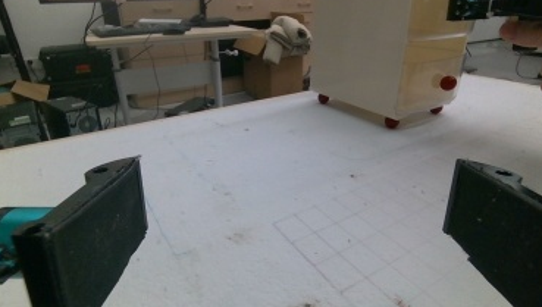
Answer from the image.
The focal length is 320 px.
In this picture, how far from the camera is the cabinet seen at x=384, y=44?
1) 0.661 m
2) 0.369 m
2

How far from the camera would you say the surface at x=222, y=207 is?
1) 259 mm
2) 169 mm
1

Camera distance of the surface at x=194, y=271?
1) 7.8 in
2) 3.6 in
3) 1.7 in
1

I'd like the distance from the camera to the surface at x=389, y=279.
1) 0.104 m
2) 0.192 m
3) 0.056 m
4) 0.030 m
2

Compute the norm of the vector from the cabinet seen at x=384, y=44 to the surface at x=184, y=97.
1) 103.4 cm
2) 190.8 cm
2

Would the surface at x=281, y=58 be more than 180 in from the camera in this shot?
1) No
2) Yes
1

